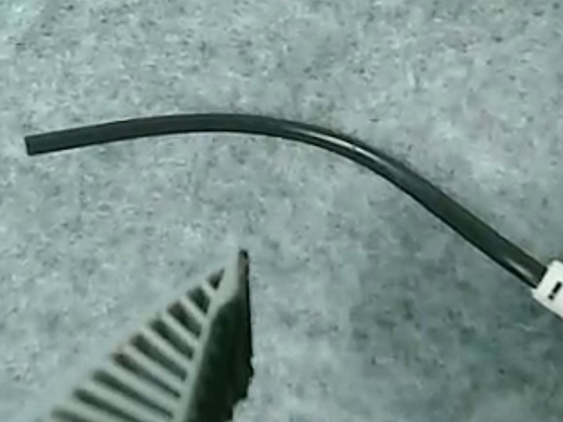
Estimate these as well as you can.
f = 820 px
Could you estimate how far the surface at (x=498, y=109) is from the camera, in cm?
I'd estimate 16.7 cm.
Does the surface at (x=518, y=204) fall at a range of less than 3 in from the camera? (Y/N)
N
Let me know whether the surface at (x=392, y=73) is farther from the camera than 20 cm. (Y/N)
N
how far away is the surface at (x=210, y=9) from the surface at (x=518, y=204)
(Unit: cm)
About 7.8 cm, straight-line.
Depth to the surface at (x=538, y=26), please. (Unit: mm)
Around 170 mm.
